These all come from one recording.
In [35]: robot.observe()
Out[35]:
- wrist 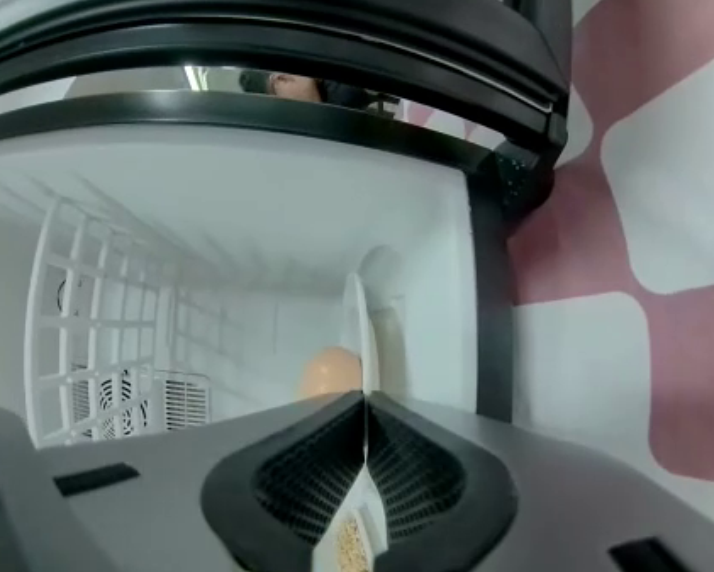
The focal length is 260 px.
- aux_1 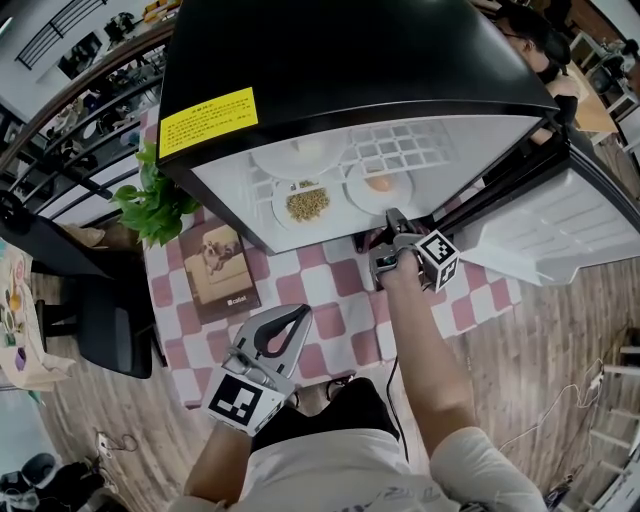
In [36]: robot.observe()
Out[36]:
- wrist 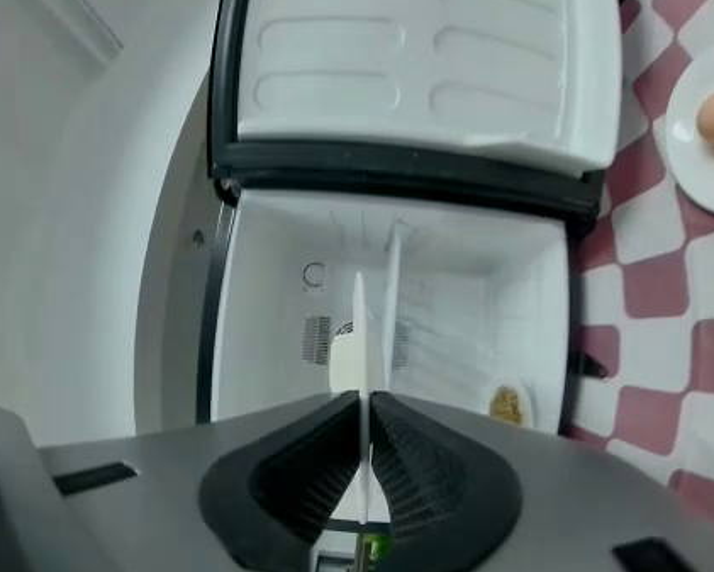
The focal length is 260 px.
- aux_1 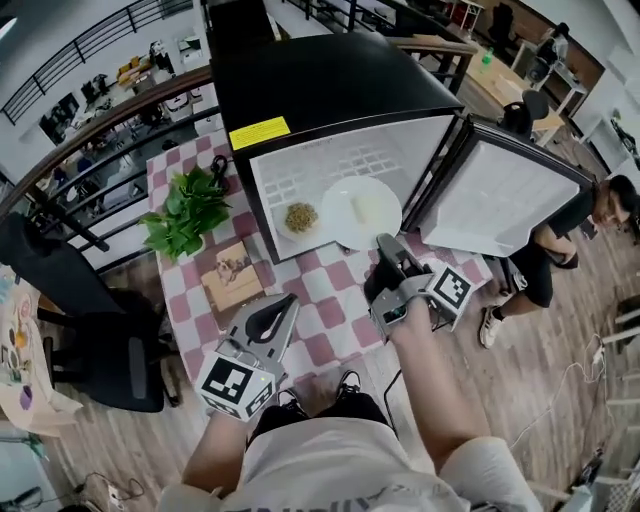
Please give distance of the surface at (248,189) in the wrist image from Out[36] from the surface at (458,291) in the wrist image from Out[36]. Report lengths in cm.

39.9cm

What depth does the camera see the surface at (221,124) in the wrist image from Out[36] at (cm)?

22.1cm

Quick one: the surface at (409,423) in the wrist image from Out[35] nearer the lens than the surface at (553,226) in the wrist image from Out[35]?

yes

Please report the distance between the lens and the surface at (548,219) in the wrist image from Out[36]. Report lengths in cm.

27.5cm

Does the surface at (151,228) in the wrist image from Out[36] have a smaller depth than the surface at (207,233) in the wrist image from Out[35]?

no

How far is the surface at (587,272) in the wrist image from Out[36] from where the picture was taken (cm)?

27.6cm

